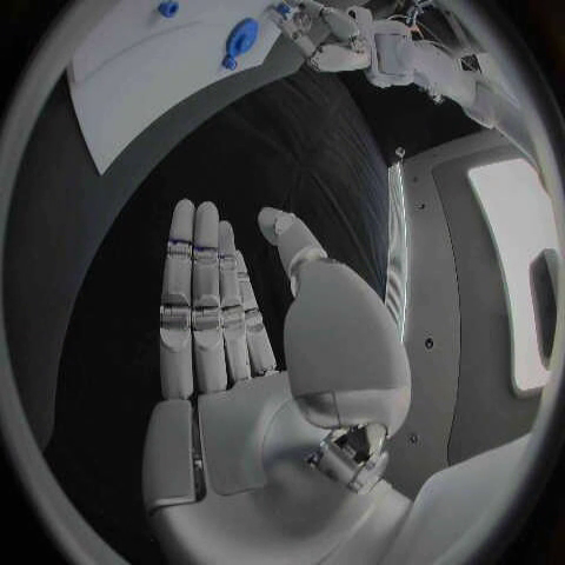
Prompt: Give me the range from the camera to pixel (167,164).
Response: Roughly 9.4 in from the viewpoint.

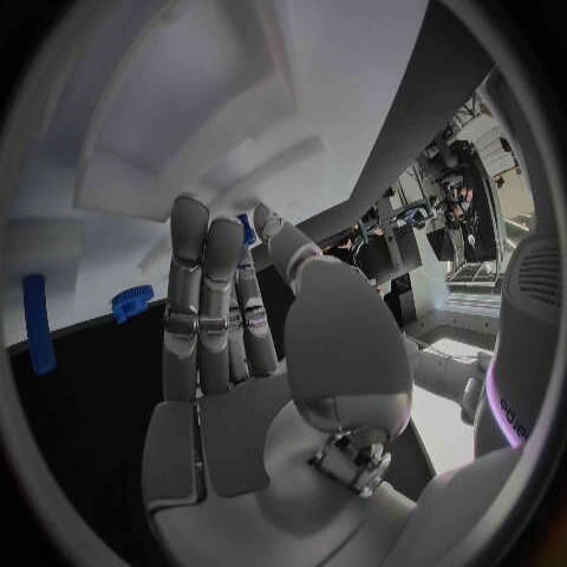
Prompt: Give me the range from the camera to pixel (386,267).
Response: Roughly 42.9 in from the viewpoint.

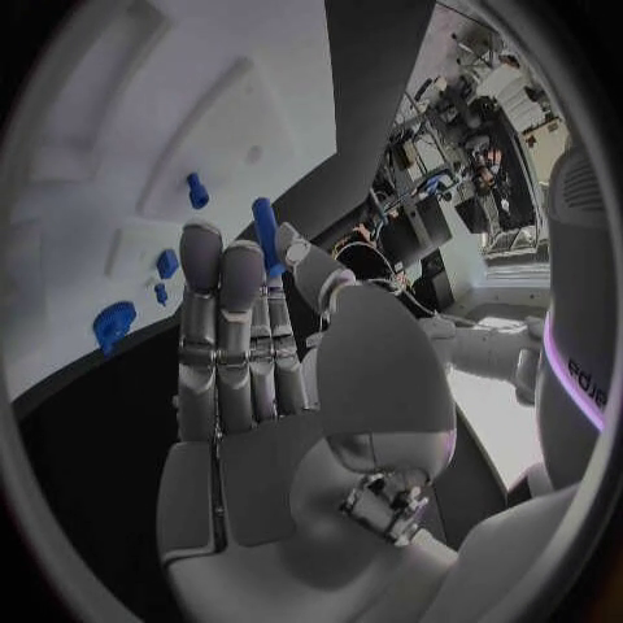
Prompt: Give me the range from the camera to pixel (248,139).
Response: Roughly 4.2 in from the viewpoint.

